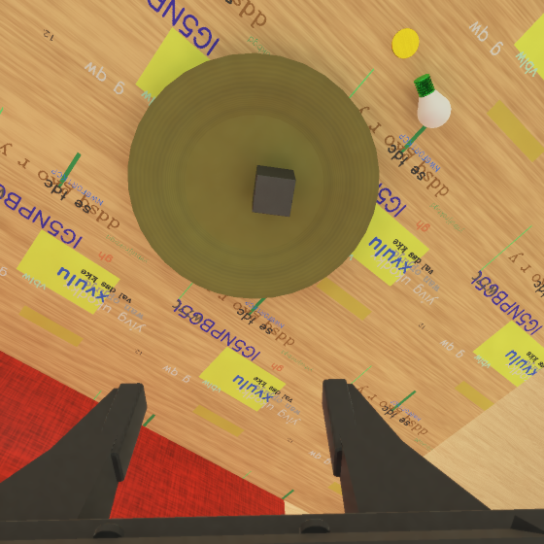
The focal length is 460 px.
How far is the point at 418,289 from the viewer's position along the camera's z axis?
421 millimetres

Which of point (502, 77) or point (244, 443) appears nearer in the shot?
point (502, 77)

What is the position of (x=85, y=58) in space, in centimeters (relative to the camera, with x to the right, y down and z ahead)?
(-13.2, -15.1, 32.6)

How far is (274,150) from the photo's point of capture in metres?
0.35

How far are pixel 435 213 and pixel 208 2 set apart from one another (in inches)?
9.34

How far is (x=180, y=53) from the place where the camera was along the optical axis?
0.33 metres

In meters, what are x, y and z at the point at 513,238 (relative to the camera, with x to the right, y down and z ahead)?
(0.210, -0.029, 0.399)

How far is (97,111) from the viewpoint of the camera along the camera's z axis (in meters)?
0.34

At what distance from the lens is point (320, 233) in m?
0.38

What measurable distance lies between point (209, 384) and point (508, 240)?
31.1 centimetres

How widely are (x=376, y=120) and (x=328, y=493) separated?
0.43 meters

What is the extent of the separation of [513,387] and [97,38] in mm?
494

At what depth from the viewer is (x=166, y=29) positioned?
31.9 cm

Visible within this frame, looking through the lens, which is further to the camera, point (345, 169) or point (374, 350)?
point (374, 350)

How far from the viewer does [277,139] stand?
35.1 centimetres

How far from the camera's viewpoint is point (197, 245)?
384mm

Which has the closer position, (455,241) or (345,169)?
(345,169)

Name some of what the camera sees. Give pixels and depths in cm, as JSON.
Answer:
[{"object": "coin", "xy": [405, 43], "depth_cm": 32.5}, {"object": "bulb", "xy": [430, 103], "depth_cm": 32.7}, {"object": "cube", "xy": [273, 190], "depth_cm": 34.0}, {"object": "plate", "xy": [218, 162], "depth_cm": 35.8}]
